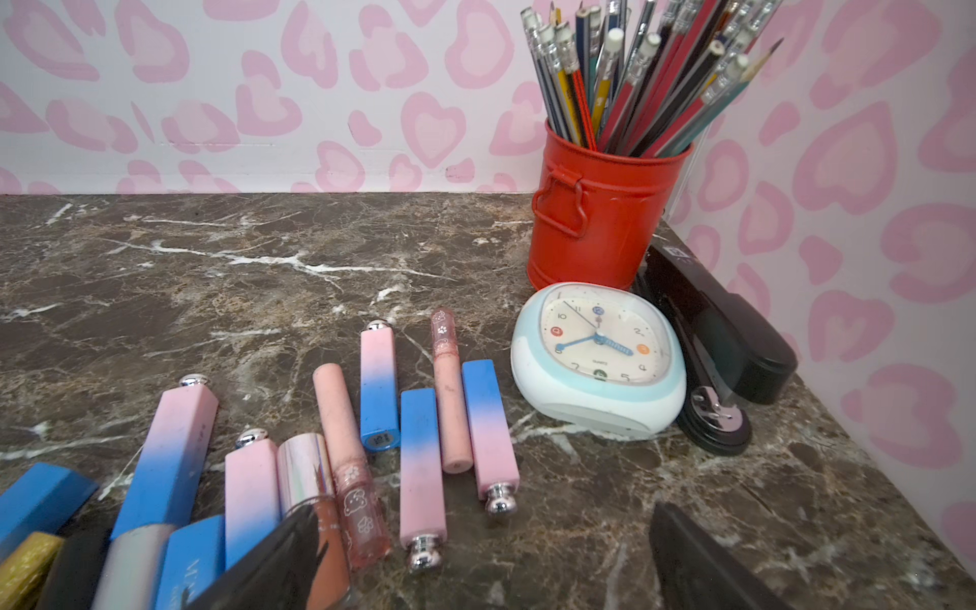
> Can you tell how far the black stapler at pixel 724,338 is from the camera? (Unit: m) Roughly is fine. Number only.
0.19
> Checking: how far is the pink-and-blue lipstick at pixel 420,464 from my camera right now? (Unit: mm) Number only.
168
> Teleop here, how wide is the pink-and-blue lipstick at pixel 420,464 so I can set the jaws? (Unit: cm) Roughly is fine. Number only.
2
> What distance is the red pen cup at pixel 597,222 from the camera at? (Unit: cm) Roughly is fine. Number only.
23
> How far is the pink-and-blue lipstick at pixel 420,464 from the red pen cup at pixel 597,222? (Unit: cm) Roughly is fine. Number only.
17
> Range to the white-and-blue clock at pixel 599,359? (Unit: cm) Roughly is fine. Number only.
20
